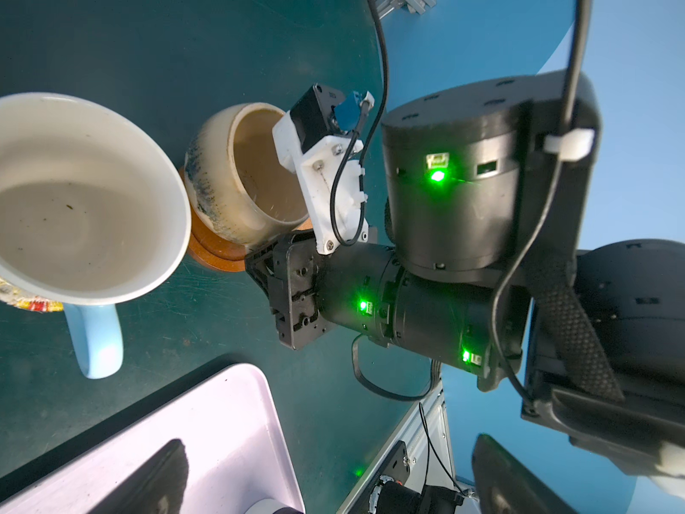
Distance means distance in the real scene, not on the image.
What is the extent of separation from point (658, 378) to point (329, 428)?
1.133ft

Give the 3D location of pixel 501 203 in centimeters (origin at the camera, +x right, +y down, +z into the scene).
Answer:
(5.7, -1.7, 10.8)

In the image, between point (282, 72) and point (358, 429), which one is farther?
point (358, 429)

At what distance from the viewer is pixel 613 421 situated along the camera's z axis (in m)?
0.105

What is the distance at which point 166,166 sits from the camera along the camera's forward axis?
15.1 cm

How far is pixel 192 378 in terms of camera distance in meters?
0.245

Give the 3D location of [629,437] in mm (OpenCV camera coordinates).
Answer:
(101, 59, 101)

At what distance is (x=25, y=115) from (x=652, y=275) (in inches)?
9.90

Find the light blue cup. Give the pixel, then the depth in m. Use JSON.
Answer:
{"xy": [66, 200], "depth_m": 0.186}

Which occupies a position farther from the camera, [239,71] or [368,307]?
[239,71]

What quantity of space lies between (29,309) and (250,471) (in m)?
0.229

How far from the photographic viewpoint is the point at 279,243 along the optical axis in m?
0.190

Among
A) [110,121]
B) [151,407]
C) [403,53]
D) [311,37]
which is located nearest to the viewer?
[110,121]

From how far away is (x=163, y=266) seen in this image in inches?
5.71

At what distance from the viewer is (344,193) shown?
188 mm

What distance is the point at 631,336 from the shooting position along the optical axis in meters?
0.108

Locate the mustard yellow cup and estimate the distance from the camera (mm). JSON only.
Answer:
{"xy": [230, 178], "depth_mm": 203}

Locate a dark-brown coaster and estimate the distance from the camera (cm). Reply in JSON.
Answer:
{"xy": [212, 249], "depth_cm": 26.5}

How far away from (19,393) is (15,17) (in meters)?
0.224

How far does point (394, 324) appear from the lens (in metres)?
0.161
